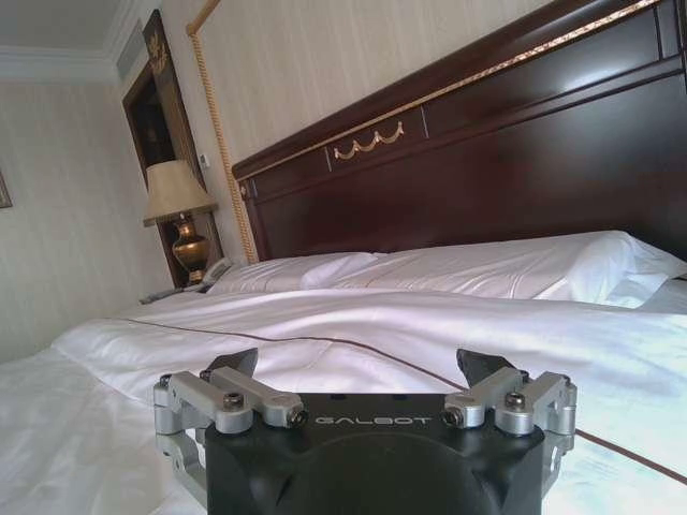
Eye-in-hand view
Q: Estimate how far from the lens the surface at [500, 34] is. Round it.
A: The surface at [500, 34] sits about 1.0 m away.
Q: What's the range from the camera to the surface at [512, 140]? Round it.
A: Around 1.1 m.
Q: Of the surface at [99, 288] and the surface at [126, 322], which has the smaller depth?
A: The surface at [126, 322], I think.
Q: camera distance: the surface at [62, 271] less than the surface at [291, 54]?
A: no
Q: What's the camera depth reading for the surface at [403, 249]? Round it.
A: It's roughly 1.5 m from the lens.
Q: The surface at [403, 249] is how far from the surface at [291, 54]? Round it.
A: Roughly 0.9 m.
